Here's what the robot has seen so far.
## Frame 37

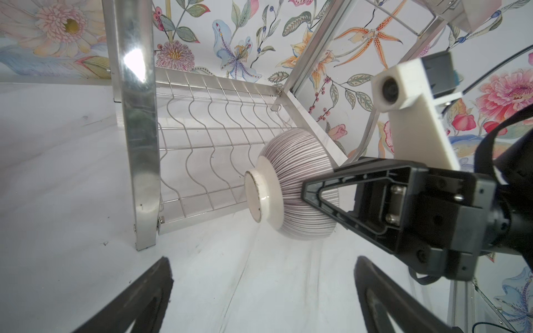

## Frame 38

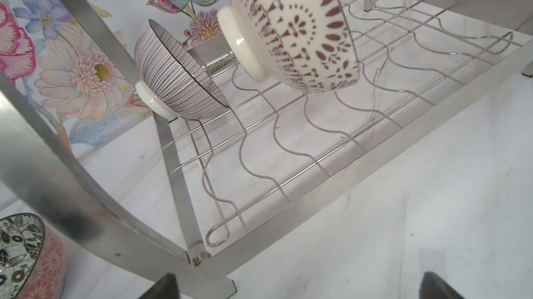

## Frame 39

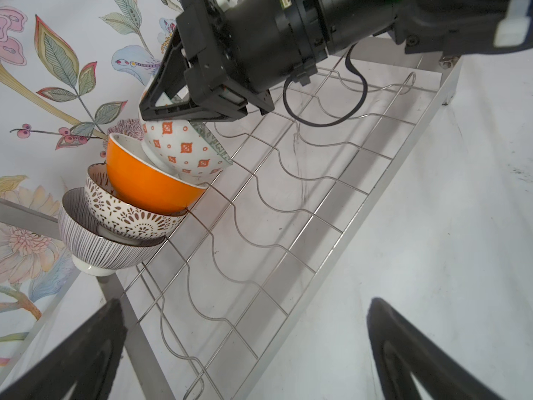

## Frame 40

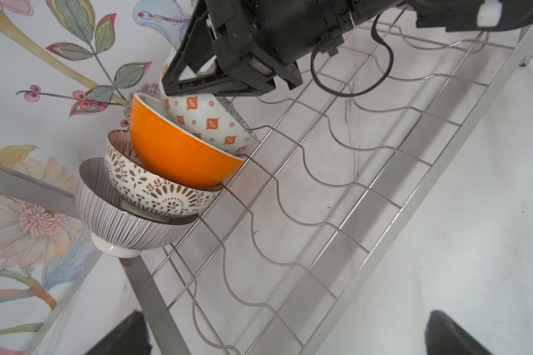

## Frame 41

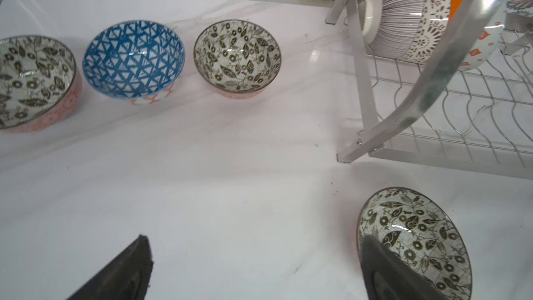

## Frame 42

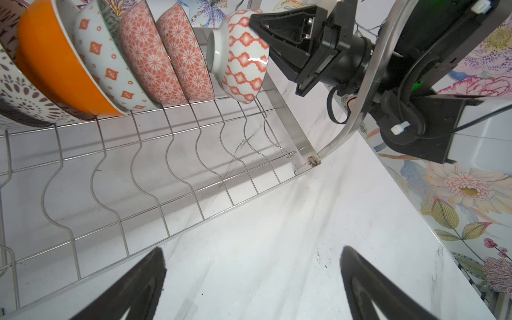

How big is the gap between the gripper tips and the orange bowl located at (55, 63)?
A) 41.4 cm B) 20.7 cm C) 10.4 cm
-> B
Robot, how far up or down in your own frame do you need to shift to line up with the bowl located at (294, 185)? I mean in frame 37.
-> up 0.3 cm
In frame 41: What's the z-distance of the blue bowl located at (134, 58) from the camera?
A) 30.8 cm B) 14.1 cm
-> A
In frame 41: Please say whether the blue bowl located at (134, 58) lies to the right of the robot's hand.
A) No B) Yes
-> A
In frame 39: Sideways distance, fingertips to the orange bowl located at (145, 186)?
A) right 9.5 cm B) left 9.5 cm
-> B
